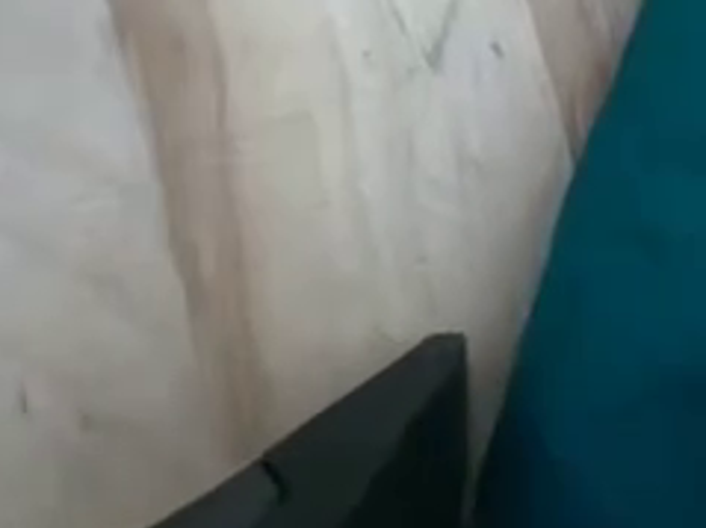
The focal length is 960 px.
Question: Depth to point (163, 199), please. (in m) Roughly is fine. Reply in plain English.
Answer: The estimated depth of point (163, 199) from the camera is 0.10 metres.

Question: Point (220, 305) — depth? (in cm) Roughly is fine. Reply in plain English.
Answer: From where the picture was taken, point (220, 305) is about 10 centimetres away.

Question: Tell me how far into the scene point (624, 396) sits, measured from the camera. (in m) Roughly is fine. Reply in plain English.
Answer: Point (624, 396) appears at a camera distance of 0.10 metres.

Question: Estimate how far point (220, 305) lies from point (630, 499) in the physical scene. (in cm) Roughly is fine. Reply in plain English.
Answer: Measured in 3D, the distance from point (630, 499) to point (220, 305) is 5 centimetres.

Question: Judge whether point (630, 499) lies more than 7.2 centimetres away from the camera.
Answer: yep

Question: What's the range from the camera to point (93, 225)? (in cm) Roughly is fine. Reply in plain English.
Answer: The camera sees point (93, 225) at a depth of 9 centimetres.

